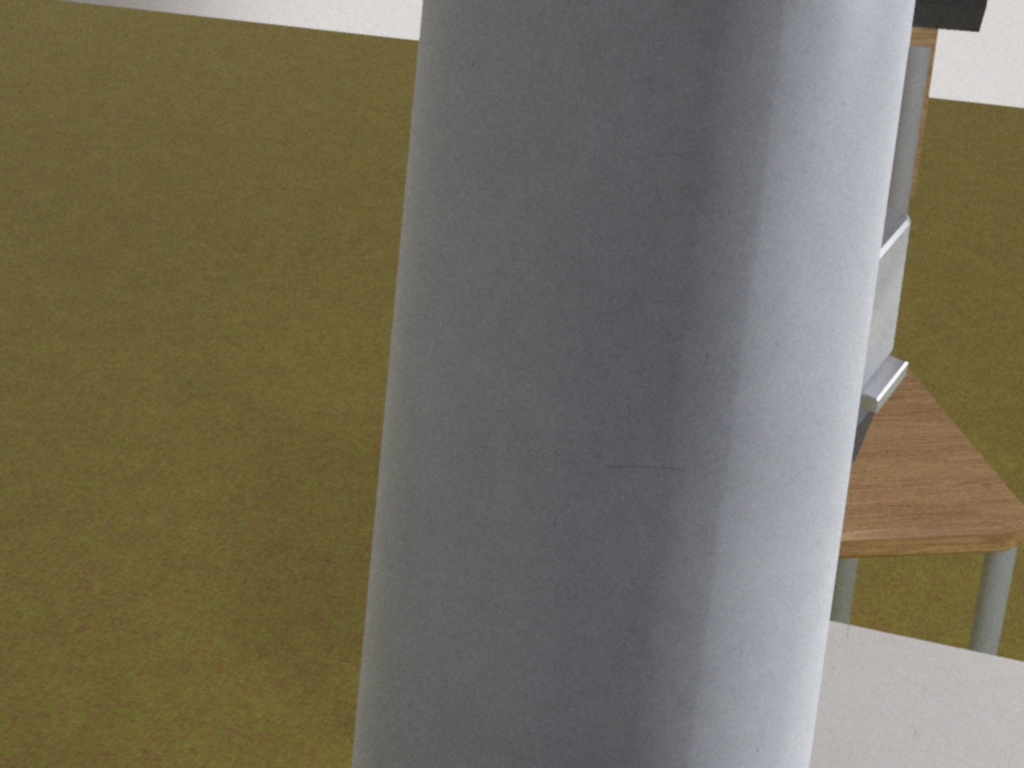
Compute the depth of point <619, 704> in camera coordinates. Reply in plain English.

The distance from the camera to point <619, 704> comes out to 24.9 cm.

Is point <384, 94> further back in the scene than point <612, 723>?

Yes

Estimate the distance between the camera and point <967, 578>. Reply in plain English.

The distance from the camera to point <967, 578> comes out to 224.6 cm.

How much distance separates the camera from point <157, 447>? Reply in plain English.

The z-distance from the camera to point <157, 447> is 254.1 cm.

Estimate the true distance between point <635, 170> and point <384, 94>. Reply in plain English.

Straight-line distance, point <635, 170> to point <384, 94>: 444.3 cm.

